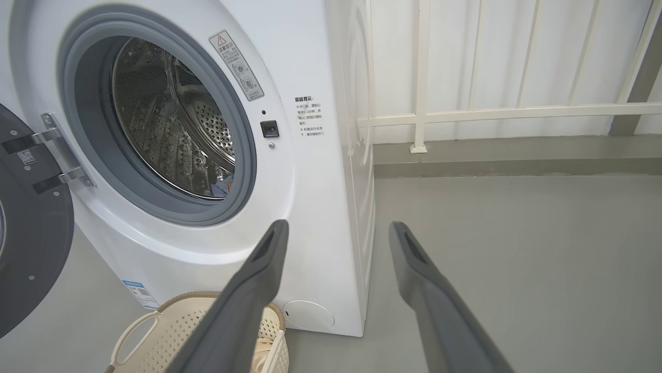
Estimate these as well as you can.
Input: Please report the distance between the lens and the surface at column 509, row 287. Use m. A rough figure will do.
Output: Roughly 0.57 metres from the viewpoint.
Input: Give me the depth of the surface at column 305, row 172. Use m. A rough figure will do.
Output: Roughly 0.33 metres.
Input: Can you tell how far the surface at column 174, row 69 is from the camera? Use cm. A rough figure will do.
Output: It's 65 centimetres away.
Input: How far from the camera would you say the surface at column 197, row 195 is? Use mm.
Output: Close to 542 millimetres.
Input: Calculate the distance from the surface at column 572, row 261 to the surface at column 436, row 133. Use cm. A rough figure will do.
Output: My estimate is 65 centimetres.
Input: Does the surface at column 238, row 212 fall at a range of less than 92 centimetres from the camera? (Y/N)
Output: Y
